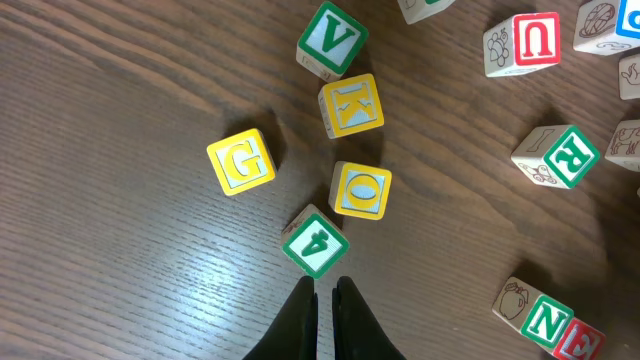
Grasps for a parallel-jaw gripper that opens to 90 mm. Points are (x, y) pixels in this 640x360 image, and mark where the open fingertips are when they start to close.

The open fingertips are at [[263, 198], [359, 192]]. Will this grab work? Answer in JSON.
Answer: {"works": false, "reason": "slips"}

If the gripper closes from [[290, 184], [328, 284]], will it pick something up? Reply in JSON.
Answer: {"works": true}

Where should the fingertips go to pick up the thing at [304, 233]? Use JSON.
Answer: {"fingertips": [[282, 208], [342, 262]]}

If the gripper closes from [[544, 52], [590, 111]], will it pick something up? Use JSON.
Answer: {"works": false, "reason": "misses"}

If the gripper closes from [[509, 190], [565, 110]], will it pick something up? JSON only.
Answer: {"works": true}

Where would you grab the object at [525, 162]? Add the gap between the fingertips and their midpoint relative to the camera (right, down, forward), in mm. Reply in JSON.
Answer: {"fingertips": [[514, 111], [579, 188]], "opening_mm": 76, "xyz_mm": [156, -20, 222]}

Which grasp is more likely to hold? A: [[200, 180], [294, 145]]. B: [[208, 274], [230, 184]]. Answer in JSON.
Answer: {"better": "A", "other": "finger_hits_object"}

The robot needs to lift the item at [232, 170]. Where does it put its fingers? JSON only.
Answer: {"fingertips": [[206, 176], [286, 146]]}

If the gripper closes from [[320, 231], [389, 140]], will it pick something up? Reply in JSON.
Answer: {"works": false, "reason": "blocked"}

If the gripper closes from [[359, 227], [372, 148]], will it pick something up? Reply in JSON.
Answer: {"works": true}

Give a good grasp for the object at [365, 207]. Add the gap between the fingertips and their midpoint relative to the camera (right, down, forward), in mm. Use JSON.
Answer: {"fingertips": [[297, 178], [408, 194]], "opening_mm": 74, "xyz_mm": [21, 4, 210]}

